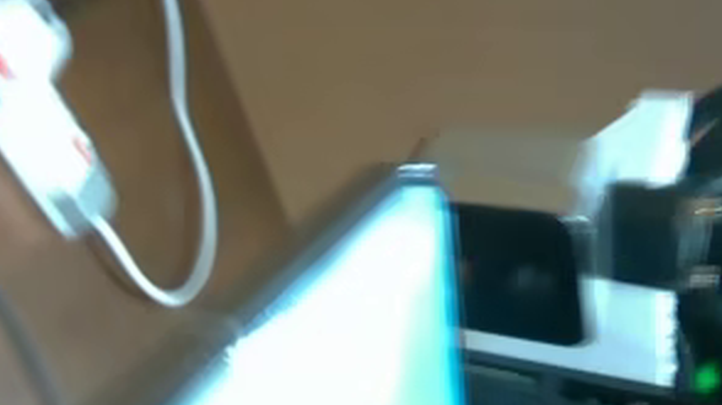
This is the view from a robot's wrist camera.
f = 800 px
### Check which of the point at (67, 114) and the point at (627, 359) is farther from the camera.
The point at (67, 114)

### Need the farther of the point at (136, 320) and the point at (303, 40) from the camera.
The point at (303, 40)

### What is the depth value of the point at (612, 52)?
~33.4 in

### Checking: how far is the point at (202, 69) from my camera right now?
~32.9 in

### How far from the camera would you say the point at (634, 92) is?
~33.8 in

